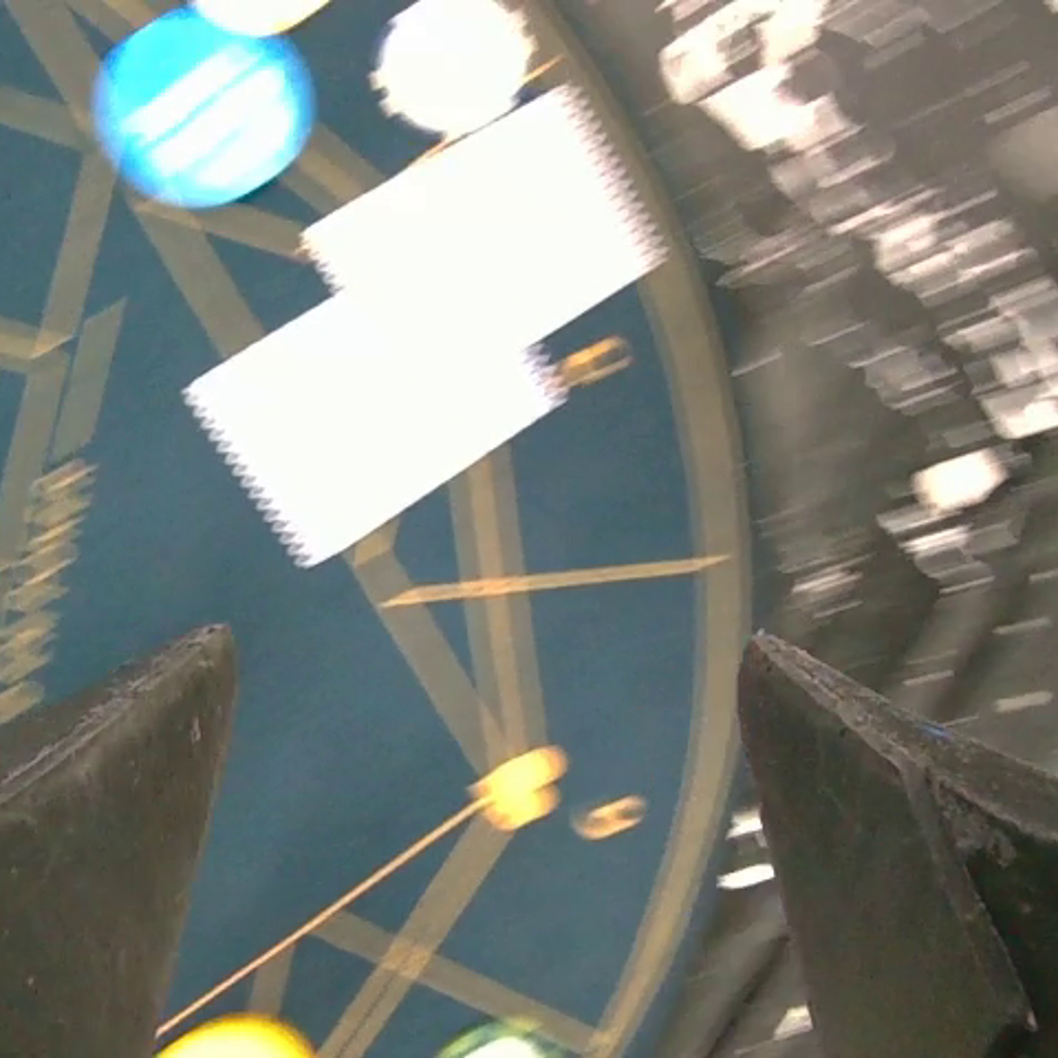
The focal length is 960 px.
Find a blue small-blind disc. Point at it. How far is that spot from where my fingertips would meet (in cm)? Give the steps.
Where the fingertips would meet: at (480, 651), depth ≈ 14.9 cm
Blue small-blind disc: at (206, 89), depth ≈ 25.9 cm
Ahead = object depth - fingertip depth = 25.9 - 14.9 = 11.0 cm
Right of the fingertips ≈ -7.7 cm
Down from the fingertips ≈ -14.0 cm
Total distance = √(ahead² + right² + down²) = √(11.0² + (-7.7)² + (-14.0)²) = 19.4 cm
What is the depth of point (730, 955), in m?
0.342
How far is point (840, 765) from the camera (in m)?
0.105
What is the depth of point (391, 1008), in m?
0.297
